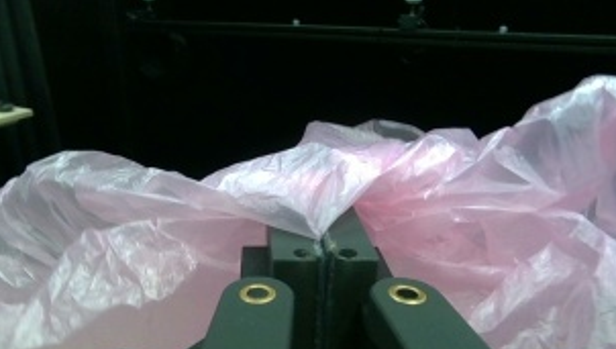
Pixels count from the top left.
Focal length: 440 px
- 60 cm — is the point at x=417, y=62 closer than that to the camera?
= No
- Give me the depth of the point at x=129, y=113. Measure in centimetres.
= 166.6
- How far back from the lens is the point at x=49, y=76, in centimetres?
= 144.9
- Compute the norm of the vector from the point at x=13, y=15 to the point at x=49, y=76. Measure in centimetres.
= 91.2
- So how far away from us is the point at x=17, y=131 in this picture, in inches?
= 91.3
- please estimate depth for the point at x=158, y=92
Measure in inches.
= 67.7
